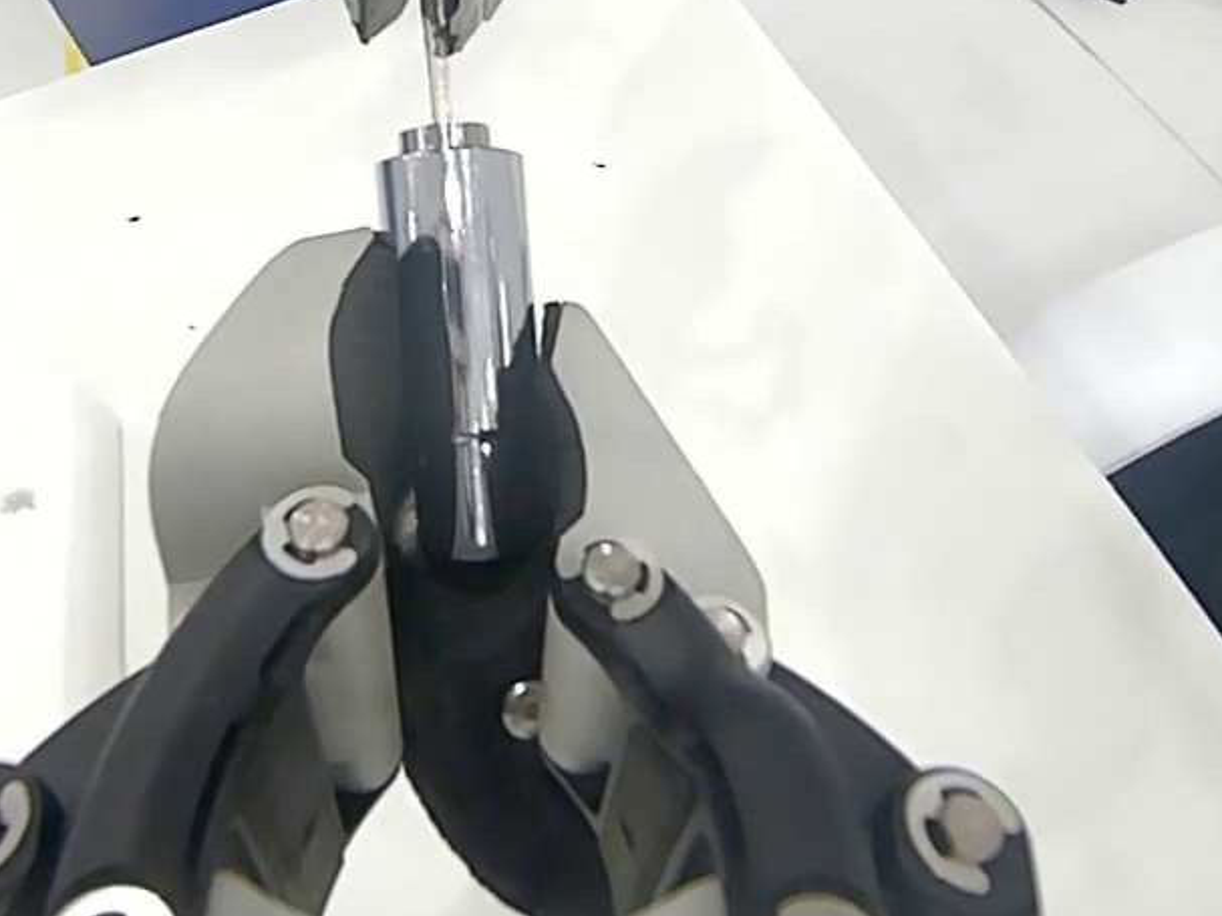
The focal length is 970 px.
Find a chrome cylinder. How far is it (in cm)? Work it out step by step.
Pixel: (445, 188)
Edge pixels: (446, 130), (487, 559)
Apparent size = √((487 − 446)² + (559 − 130)²) = 431 px
Physical size ≈ 5.3 cm
Distance from the camera = focal length × physical size / apparent size = 970 × 5.3 / 431 = 11.9 cm
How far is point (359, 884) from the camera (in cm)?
33.1
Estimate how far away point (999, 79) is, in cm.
127.3
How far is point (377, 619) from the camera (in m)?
0.093
